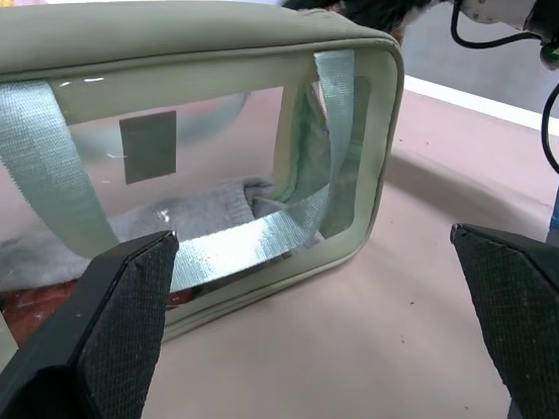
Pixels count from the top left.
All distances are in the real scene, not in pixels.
As the crow flies, the point at (x=8, y=111) to the point at (x=528, y=197) is 16.6 inches.
Measured in 3D, the distance from the point at (x=359, y=329) to the point at (x=143, y=324) is 7.2 inches.
Relative to the camera, the point at (x=359, y=329) sits at a depth of 9.3 inches.
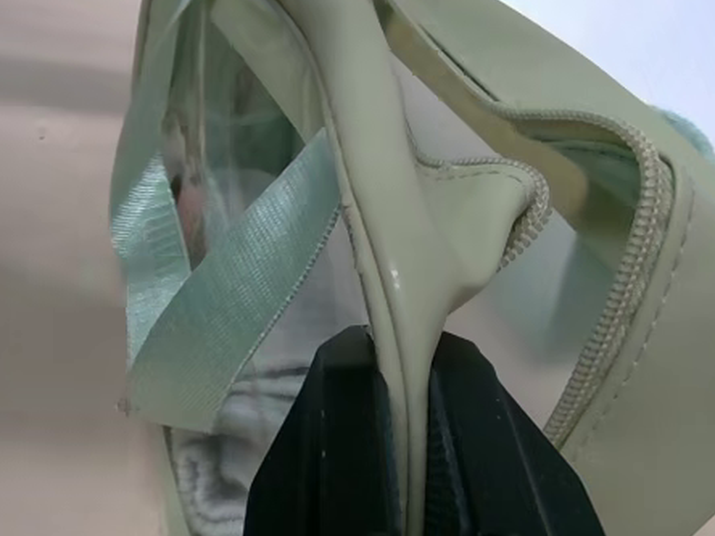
As the crow flies, the point at (x=451, y=391) to the point at (x=319, y=477) is 0.7 inches.
Measured in 3D, the distance from the point at (x=274, y=274) to the point at (x=491, y=168) is 1.6 inches.
Relative to the camera, the point at (x=491, y=168) sits at a depth of 3.9 inches.
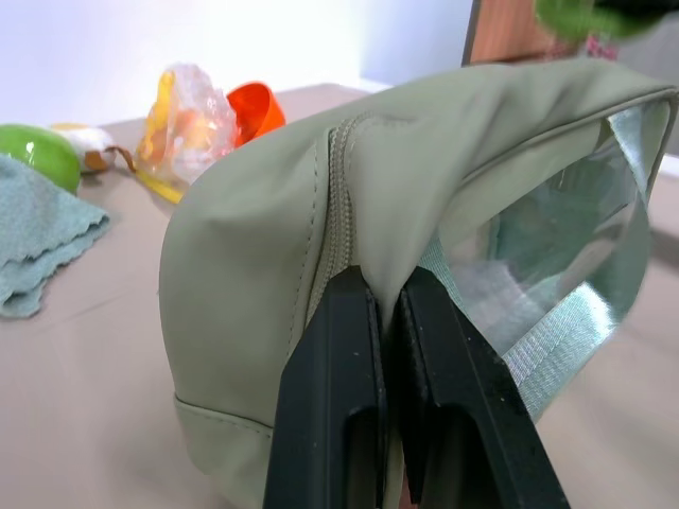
As the crow flies, the point at (x=154, y=160) to the point at (x=337, y=20) is 21.8 inches.
Measured in 3D, the distance from the point at (x=267, y=225) to the point at (x=273, y=108) is 12.9 inches.
Relative to the camera, the point at (x=2, y=352) sits at a depth of 9.0 inches.
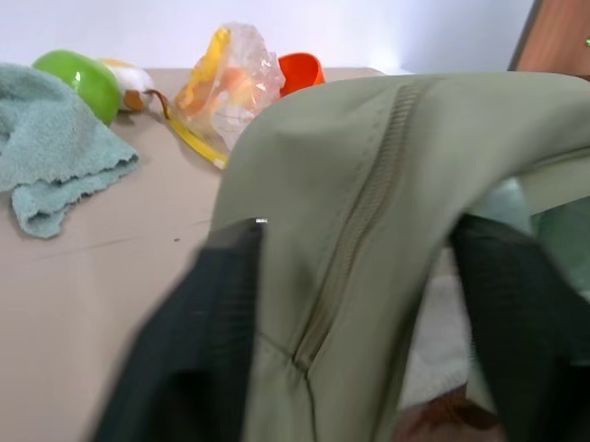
As the crow flies, the point at (x=53, y=283) to the point at (x=102, y=212) is 2.8 inches.
Measured in 3D, the distance from the point at (x=190, y=140) to the point at (x=165, y=103) is 2.5 inches.
Relative to the camera, the point at (x=190, y=140) sits at a depth of 16.0 inches.
